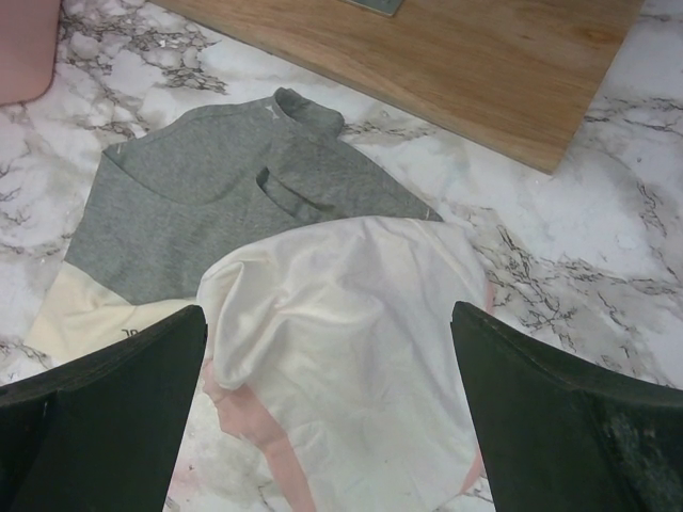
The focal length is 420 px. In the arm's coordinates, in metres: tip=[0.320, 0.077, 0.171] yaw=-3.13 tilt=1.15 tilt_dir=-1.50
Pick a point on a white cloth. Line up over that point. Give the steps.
White cloth: pixel (328, 314)
Spot straight below the gripper: (360, 341)
Offset right in the image ≈ -0.019 m
Offset up in the image ≈ 0.016 m
Image right, in the arm's axes = (cos(yaw), sin(yaw)) = (cos(-3.13), sin(-3.13)) = (-1.000, -0.012)
Image up, in the arm's axes = (-sin(yaw), cos(yaw)) = (0.012, -1.000)
Move = offset right * image right + offset up * image up = -0.019 * (-1.000, -0.012) + 0.016 * (0.012, -1.000) = (0.019, -0.016) m
Goal = tip + move = (0.320, 0.077) + (0.019, -0.016) = (0.339, 0.061) m
Distance to move = sqrt(0.019^2 + (-0.016)^2) = 0.025 m
Lined up before moving (within 0.02 m)? 0.025 >= 0.02, so no
